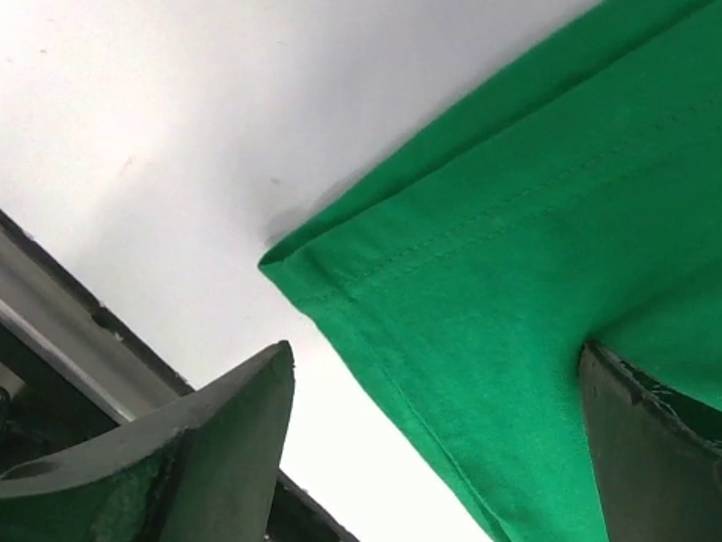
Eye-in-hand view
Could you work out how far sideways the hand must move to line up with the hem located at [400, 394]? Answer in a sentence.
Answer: The TCP must translate sideways to align with the hem located at [400, 394], by 0.3 inches to the left.
